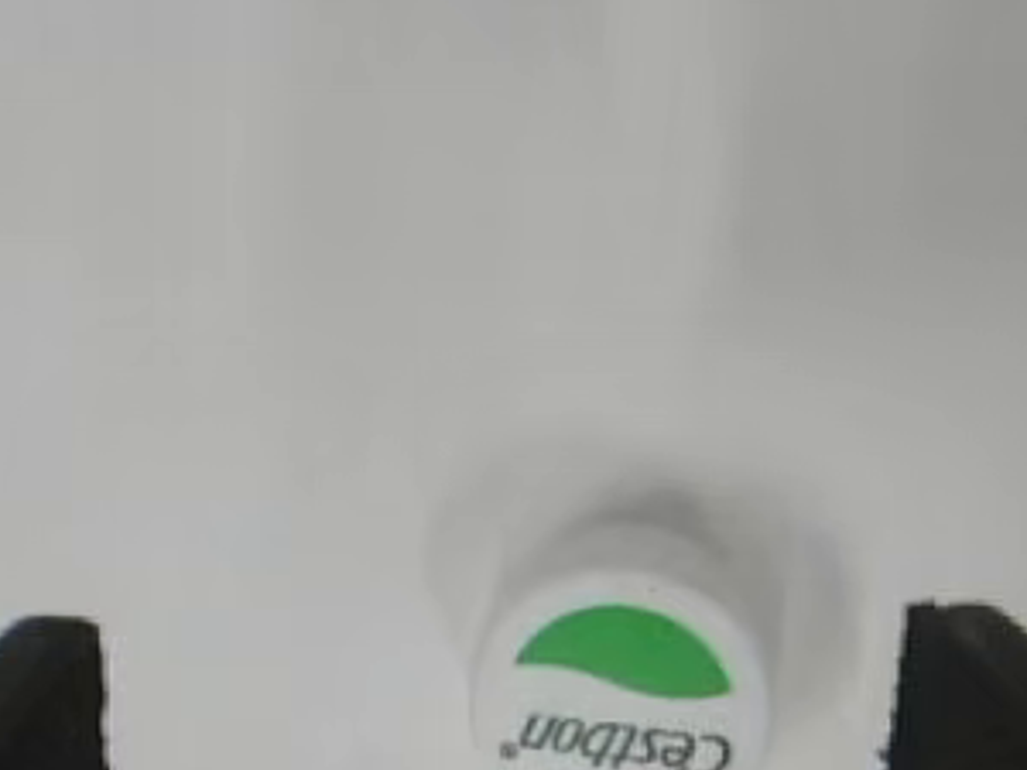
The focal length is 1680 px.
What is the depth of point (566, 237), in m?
0.16
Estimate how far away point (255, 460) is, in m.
0.17
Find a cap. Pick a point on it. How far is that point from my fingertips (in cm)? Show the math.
Where the fingertips would meet: at (501, 736), depth ~ 12.1 cm
Cap: at (628, 672), depth ~ 16.4 cm
Forward = object depth - fingertip depth = 16.4 - 12.1 = 4.3 cm
Right of the fingertips ~ 1.2 cm
Down from the fingertips ~ 0.3 cm
Distance = sqrt(forward**2 + right**2 + down**2) = sqrt(4.3**2 + 1.2**2 + 0.3**2) = 4.5 cm
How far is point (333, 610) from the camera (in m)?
0.17
